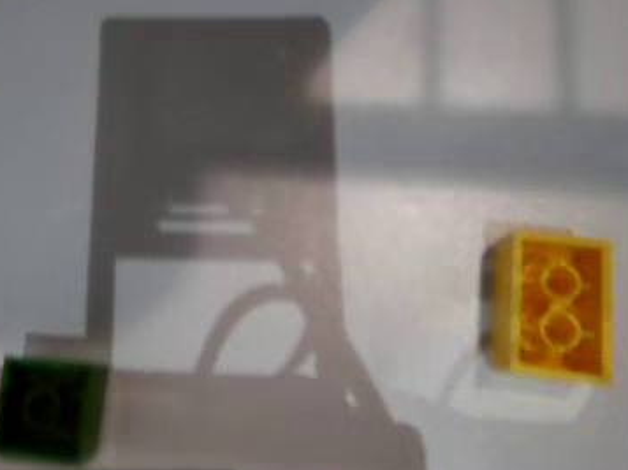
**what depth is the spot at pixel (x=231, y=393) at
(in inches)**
It's about 4.8 in away.

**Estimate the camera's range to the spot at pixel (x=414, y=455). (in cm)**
Estimated at 11.9 cm.

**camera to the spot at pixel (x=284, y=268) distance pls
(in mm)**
Its depth is about 124 mm.

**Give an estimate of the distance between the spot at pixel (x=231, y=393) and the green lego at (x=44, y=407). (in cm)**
It comes to 3.5 cm.

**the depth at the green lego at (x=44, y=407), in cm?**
Maybe 11.5 cm.

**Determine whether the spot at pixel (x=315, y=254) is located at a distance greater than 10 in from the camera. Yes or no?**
no

